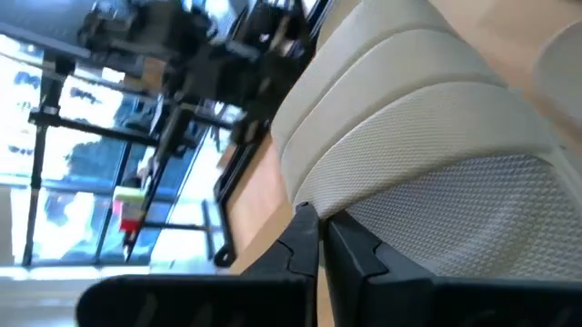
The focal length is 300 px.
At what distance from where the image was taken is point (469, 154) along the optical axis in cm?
8.6

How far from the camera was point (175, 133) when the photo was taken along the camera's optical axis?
1.08 meters

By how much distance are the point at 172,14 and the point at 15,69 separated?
347.2cm

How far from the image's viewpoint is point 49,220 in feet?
12.46

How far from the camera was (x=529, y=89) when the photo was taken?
0.982 ft

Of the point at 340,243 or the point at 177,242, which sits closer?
the point at 340,243

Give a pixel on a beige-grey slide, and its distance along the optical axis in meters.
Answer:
(427,119), 0.095 meters

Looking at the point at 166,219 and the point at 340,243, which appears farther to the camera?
the point at 166,219

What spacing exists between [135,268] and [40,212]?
1.60 meters

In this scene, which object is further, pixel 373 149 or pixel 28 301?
pixel 28 301

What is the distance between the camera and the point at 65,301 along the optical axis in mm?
3973

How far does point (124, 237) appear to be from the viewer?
2558 millimetres

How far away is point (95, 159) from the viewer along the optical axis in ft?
11.52

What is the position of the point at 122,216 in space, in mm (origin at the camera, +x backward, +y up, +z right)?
(-2343, -400, -1375)

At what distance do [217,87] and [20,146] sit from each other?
3.97 meters

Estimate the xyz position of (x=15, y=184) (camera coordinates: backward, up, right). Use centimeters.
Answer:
(-336.4, -20.9, -321.9)

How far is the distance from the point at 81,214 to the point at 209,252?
85.30 inches

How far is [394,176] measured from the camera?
94 mm
